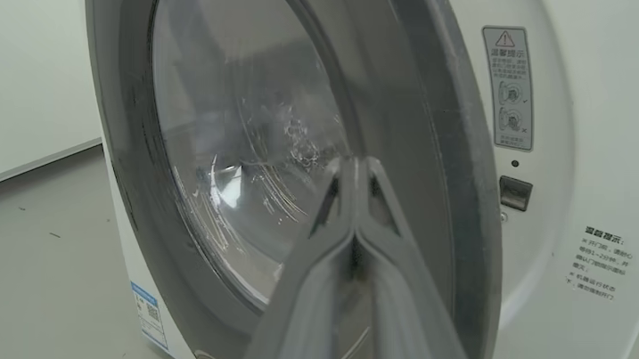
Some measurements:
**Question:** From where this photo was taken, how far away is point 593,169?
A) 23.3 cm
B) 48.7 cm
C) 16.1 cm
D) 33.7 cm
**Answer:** A)

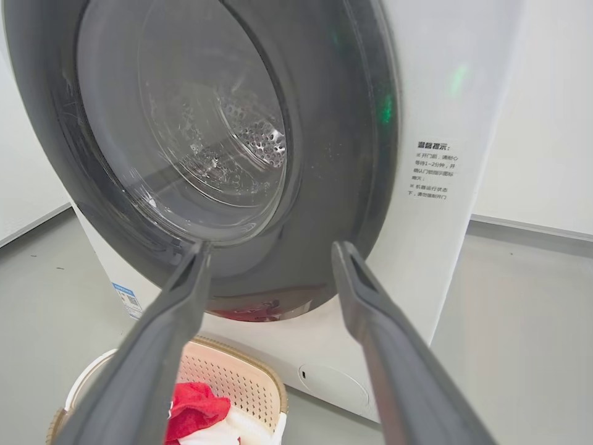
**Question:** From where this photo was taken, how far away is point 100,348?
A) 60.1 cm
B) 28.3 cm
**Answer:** A)

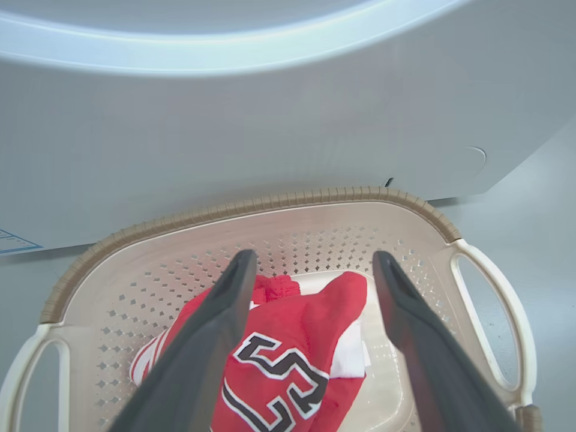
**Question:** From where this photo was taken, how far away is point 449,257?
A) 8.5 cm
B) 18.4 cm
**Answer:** B)

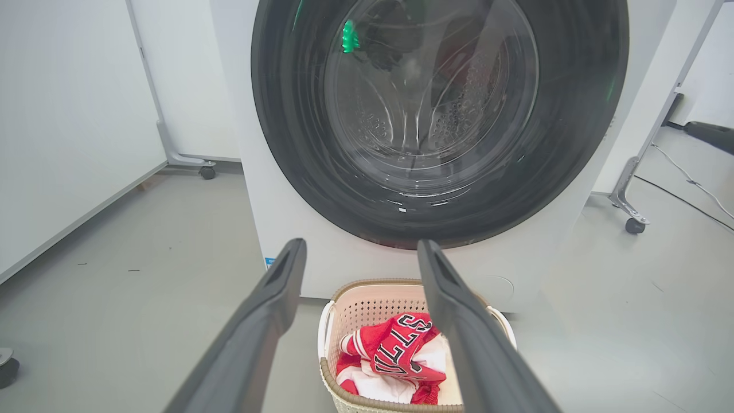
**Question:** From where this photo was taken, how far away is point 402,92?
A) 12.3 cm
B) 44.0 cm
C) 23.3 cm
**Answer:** B)

